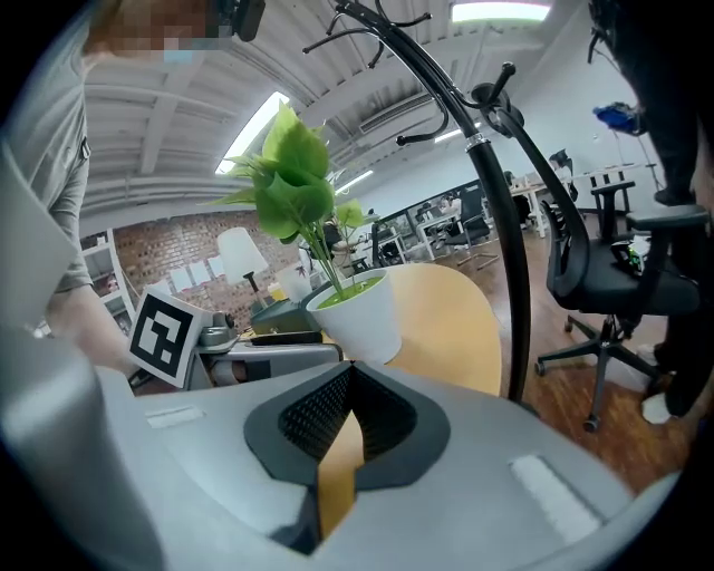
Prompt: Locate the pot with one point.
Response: <359, 318>

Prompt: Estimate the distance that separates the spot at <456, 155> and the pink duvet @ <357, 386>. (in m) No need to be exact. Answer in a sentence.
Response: I can't find the pink duvet in this picture.

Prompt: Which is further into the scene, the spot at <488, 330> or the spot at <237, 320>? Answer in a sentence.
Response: In terms of distance to the camera, between the spot at <488, 330> and the spot at <237, 320> the larger belongs to the spot at <237, 320>.

